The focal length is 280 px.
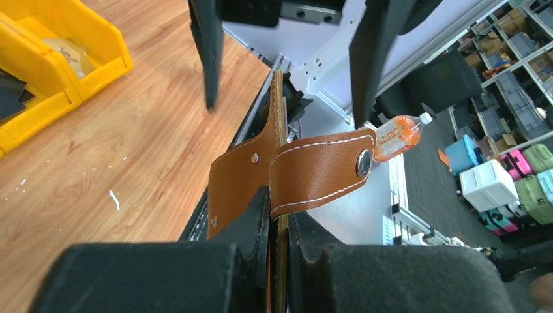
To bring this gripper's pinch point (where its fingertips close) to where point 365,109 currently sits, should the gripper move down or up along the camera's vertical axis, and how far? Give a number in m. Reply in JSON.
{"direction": "up", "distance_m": 0.048}

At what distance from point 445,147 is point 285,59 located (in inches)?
157.84

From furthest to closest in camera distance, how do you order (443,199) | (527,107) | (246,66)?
(527,107), (443,199), (246,66)

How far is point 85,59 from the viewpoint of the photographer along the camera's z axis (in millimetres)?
477

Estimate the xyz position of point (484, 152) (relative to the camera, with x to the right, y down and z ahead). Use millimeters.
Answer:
(2880, -101, 3947)

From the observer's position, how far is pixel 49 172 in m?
0.380

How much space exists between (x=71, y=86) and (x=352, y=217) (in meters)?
0.630

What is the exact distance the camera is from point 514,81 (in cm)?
418.7

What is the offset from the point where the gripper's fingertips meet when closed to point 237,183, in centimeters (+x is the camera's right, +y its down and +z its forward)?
(-2.4, -0.5, 0.8)

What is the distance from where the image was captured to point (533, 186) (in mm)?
3264

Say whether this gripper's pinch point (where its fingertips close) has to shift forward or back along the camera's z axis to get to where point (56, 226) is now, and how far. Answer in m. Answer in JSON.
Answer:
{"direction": "forward", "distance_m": 0.207}

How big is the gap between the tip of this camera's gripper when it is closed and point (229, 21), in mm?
128

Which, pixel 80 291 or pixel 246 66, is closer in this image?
pixel 80 291

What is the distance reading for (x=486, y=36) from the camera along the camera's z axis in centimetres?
527.0

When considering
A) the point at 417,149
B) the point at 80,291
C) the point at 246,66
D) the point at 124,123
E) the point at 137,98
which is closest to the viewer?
the point at 80,291

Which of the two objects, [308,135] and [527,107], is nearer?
[308,135]

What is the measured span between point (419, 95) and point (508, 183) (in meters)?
1.816

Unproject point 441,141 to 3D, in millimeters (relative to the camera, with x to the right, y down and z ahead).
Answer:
(2340, -258, 4101)

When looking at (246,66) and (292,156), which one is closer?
(292,156)

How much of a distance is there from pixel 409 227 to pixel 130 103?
2.649 feet

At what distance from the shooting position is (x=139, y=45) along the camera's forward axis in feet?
1.884

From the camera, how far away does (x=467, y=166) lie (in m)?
3.653

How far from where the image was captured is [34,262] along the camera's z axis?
32.9 centimetres

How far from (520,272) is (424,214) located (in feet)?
7.017

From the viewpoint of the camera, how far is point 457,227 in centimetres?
306.9

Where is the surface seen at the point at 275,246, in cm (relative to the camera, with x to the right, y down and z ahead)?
(-0.2, 3.0, 9.7)

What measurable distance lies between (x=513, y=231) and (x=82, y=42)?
15.438 ft
